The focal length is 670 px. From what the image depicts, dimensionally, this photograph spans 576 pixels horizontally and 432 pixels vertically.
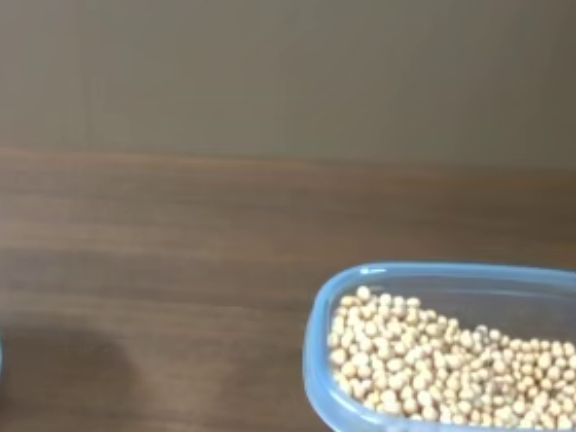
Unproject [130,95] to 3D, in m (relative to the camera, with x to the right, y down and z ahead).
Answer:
(-0.145, -0.112, 0.617)

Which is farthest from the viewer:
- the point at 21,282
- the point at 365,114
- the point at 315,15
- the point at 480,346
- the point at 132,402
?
the point at 365,114

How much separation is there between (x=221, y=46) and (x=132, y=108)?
105mm

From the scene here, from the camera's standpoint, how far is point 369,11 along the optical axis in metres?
0.566

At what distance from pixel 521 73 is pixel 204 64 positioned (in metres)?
0.284

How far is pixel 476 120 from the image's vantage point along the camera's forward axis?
609 mm

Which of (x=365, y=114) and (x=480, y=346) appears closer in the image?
(x=480, y=346)

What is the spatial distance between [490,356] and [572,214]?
0.896ft

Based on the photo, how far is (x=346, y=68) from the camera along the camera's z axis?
1.942 feet

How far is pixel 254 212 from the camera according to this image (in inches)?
21.41

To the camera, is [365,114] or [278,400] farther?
[365,114]

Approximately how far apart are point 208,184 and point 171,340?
212 mm

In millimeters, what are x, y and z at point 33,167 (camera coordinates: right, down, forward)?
(-231, -45, 610)

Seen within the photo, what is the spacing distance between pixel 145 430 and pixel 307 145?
1.150ft

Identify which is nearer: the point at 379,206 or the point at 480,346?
the point at 480,346

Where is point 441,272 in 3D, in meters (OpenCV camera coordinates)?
(0.078, 0.029, 0.341)

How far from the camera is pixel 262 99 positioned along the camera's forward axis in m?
0.611

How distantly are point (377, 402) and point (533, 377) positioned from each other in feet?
0.326

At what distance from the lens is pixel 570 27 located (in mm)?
562

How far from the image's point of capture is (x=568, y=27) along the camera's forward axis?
562 millimetres

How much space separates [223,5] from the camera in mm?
570

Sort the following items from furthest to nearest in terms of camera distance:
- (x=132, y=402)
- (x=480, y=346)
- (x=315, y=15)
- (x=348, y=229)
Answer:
1. (x=315, y=15)
2. (x=348, y=229)
3. (x=132, y=402)
4. (x=480, y=346)

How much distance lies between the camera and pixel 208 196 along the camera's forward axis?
568 millimetres
